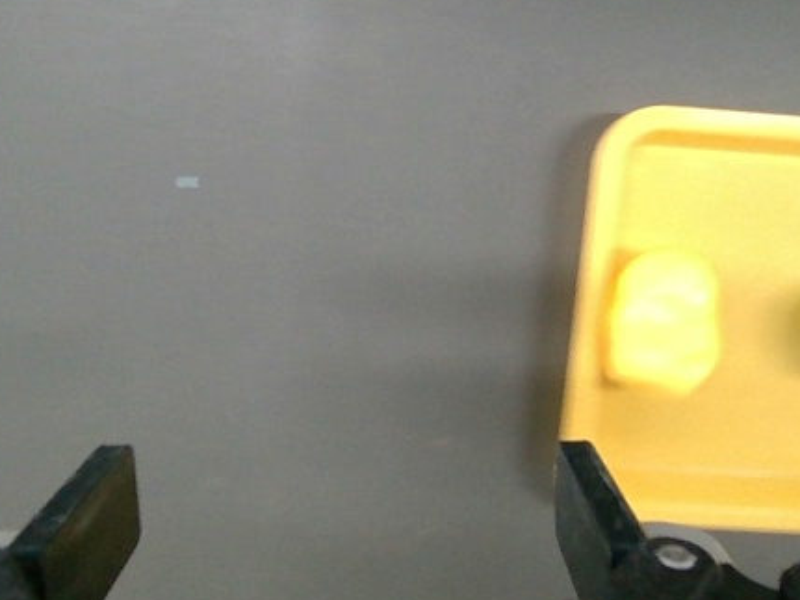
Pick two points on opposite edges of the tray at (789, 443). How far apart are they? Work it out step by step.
Real size ≈ 26.5 cm
Edges: (768, 530), (795, 117)
Size in pixels = sqrt((795 - 768)^2 + (530 - 117)^2) = 414 px
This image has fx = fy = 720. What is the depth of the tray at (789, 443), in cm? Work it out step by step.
Distance from the camera = focal length * real size / size in pixels = 720 * 26.5 / 414 = 46.1 cm
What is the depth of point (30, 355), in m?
0.458
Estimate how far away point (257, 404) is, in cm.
46.7
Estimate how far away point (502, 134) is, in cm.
44.4
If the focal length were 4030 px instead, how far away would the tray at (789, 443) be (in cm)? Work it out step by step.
Distance from the camera = focal length * real size / size in pixels = 4030 * 26.5 / 414 = 258.0 cm
